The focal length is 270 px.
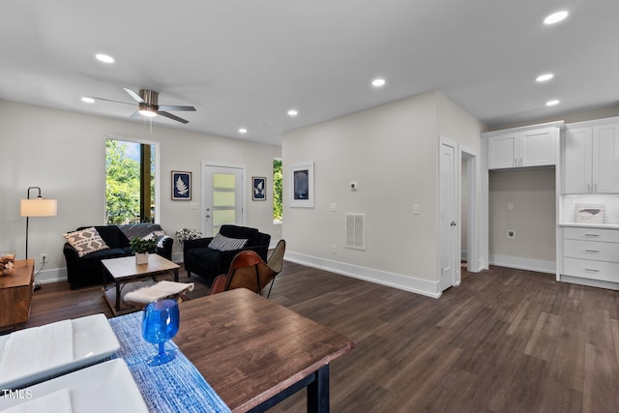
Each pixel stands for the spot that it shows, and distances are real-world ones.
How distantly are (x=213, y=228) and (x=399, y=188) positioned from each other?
4.14 meters

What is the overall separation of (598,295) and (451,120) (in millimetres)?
3022

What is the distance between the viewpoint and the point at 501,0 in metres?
2.02

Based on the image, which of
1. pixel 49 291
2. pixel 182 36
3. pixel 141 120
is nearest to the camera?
pixel 182 36

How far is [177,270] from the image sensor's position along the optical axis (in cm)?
336

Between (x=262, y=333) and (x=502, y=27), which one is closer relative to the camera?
(x=262, y=333)

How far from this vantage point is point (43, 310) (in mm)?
3162

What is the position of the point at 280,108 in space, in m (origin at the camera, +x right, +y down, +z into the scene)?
(-0.47, -1.55, 4.36)

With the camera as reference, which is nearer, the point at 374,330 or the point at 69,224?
the point at 374,330

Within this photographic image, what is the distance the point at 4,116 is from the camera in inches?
157

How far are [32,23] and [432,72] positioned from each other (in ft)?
12.4

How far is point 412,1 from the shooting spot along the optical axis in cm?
203

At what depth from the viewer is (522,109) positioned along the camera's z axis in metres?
4.30

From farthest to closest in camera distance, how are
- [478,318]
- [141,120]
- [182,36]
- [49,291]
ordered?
[141,120] > [49,291] > [478,318] > [182,36]

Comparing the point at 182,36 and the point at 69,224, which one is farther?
the point at 69,224

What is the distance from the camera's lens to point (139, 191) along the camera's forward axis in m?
5.84

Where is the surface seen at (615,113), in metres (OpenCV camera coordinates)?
(4.53, -1.37, 4.07)

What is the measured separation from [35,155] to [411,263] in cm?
583

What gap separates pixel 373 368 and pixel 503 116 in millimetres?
4695

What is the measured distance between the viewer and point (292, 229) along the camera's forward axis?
18.9 ft

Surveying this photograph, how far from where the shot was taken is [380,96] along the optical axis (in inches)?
150

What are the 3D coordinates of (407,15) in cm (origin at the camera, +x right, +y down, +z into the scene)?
(78, -151, 218)

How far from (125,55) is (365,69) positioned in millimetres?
2489
